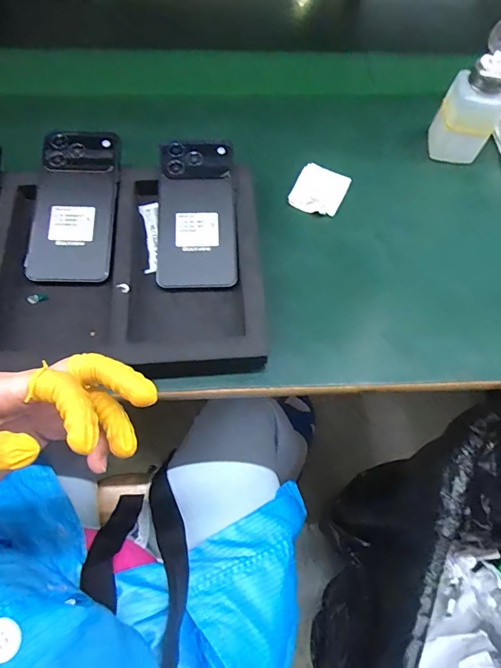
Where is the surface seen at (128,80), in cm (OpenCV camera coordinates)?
(-16.5, -34.2, 55.5)

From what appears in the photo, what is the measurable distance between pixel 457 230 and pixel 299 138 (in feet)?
0.71

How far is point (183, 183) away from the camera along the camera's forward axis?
1.390 feet

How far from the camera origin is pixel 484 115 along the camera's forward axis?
1.394ft

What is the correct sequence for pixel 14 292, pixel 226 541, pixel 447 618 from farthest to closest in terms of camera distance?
pixel 447 618 → pixel 226 541 → pixel 14 292

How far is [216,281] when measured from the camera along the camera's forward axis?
396mm

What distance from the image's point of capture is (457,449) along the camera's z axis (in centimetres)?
51.0

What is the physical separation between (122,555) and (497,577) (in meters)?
0.58

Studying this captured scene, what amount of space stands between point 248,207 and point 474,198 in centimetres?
27.3

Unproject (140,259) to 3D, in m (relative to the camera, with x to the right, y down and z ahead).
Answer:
(-0.108, -0.073, 0.404)

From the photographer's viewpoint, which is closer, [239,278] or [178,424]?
[239,278]

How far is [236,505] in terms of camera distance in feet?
1.65

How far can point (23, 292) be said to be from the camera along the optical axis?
1.273 ft

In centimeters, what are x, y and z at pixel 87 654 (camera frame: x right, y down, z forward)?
(-9.4, 18.5, 23.8)

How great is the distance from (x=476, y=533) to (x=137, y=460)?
506 millimetres

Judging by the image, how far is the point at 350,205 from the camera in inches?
18.08

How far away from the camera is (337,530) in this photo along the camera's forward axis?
2.399 ft

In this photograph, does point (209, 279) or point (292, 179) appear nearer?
point (209, 279)

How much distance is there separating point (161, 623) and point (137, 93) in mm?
601

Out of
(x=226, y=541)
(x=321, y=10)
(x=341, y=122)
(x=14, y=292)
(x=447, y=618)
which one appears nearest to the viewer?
(x=14, y=292)

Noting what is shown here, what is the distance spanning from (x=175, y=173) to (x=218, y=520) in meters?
0.39

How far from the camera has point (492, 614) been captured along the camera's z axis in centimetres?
61.7
